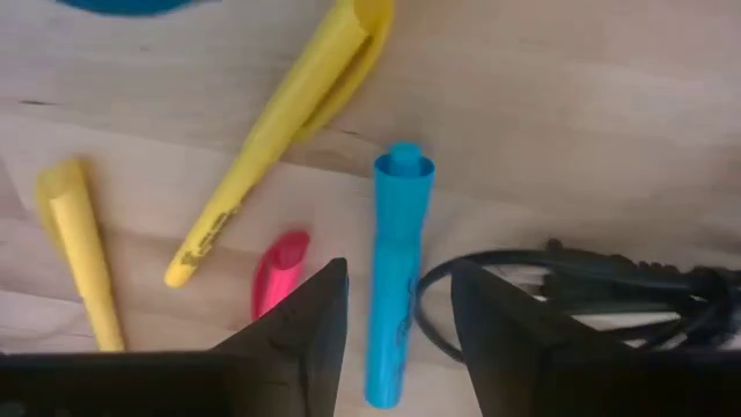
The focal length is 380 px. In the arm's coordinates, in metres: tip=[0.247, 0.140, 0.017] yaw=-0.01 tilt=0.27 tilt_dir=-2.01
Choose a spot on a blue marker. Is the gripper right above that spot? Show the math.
Blue marker: at (405, 169)
Going straight down, the gripper lands at: (404, 249)
Gap right in the picture ≈ -0.001 m
Gap up in the picture ≈ 0.026 m
Picture right, in the arm's axes = (cos(yaw), sin(yaw)) = (cos(-0.01), sin(-0.01)) = (1.000, -0.010)
Picture up, in the arm's axes = (-sin(yaw), cos(yaw)) = (0.010, 1.000)
Move = gap right × picture right + gap up × picture up = -0.001 × (1.000, -0.010) + 0.026 × (0.010, 1.000) = (-0.001, 0.026) m
Target = tip + move = (0.247, 0.140) + (-0.001, 0.026) = (0.246, 0.166) m
Distance to move = √((-0.001)² + 0.026²) = 0.026 m
Lined up (within 0.02 m)? 0.026 ≥ 0.02, so no
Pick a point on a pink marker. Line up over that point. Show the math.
Pink marker: at (281, 262)
Going straight down, the gripper lands at: (404, 249)
Gap right in the picture ≈ -0.043 m
Gap up in the picture ≈ -0.014 m
Picture right, in the arm's axes = (cos(yaw), sin(yaw)) = (cos(-0.01), sin(-0.01)) = (1.000, -0.010)
Picture up, in the arm's axes = (-sin(yaw), cos(yaw)) = (0.010, 1.000)
Move = gap right × picture right + gap up × picture up = -0.043 × (1.000, -0.010) + (-0.014) × (0.010, 1.000) = (-0.043, -0.014) m
Target = tip + move = (0.247, 0.140) + (-0.043, -0.014) = (0.204, 0.126) m
Distance to move = √((-0.043)² + (-0.014)²) = 0.045 m
Lined up before moving (within 0.02 m)? 0.045 ≥ 0.02, so no
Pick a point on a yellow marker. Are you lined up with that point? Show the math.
Yellow marker: at (328, 73)
Going straight down, the gripper lands at: (404, 249)
Gap right in the picture ≈ -0.023 m
Gap up in the picture ≈ 0.052 m
Picture right, in the arm's axes = (cos(yaw), sin(yaw)) = (cos(-0.01), sin(-0.01)) = (1.000, -0.010)
Picture up, in the arm's axes = (-sin(yaw), cos(yaw)) = (0.010, 1.000)
Move = gap right × picture right + gap up × picture up = -0.023 × (1.000, -0.010) + 0.052 × (0.010, 1.000) = (-0.022, 0.052) m
Target = tip + move = (0.247, 0.140) + (-0.022, 0.052) = (0.225, 0.192) m
Distance to move = √((-0.022)² + 0.052²) = 0.056 m
Lined up (within 0.02 m)? 0.056 ≥ 0.02, so no
